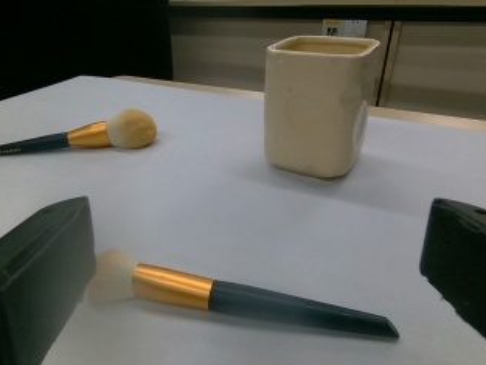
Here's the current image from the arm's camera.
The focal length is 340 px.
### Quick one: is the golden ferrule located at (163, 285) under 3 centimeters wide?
yes

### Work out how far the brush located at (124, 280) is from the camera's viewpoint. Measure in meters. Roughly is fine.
about 0.19 meters

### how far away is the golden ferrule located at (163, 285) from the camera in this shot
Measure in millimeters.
about 190 millimeters

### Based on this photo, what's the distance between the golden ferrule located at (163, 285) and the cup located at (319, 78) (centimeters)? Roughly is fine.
about 19 centimeters

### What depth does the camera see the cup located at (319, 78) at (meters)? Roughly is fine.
about 0.26 meters

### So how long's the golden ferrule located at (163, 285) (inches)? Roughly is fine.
about 2 inches

